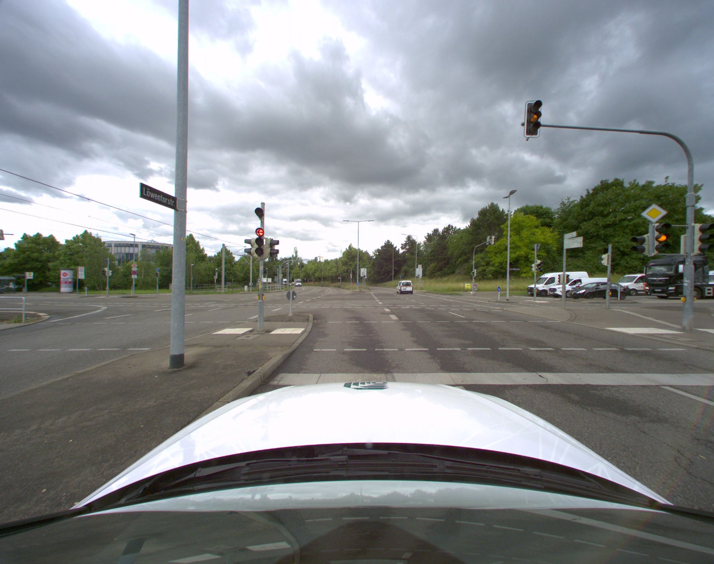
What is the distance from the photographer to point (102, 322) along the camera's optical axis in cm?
1092

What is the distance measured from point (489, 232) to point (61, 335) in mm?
57805

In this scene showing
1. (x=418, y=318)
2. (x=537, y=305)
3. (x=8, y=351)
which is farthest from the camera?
(x=537, y=305)

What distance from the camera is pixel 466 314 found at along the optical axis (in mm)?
12116

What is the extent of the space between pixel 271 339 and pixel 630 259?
5469cm

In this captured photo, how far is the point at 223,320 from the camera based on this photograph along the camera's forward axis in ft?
35.2

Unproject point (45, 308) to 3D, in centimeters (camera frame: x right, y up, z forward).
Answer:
(-2034, -178, 1714)

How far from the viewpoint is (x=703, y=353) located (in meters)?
5.50

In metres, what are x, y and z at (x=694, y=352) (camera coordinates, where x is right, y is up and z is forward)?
(6.98, -1.49, 5.61)

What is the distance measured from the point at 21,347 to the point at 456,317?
1307 cm

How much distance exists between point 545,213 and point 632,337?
61886 mm

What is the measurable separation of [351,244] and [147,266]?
129ft

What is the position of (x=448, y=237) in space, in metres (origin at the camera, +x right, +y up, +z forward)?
(22.97, 11.33, 71.23)

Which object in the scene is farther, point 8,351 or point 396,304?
point 396,304

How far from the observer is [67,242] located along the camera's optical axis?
52888mm

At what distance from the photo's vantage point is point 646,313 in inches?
458

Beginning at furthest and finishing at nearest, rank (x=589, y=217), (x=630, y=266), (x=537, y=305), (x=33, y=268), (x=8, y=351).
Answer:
(x=33, y=268) → (x=589, y=217) → (x=630, y=266) → (x=537, y=305) → (x=8, y=351)

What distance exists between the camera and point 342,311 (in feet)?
45.0

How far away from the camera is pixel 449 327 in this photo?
350 inches

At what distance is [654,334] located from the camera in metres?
7.32

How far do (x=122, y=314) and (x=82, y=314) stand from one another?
78.1 inches

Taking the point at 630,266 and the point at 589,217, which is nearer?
the point at 630,266

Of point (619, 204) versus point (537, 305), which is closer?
point (537, 305)
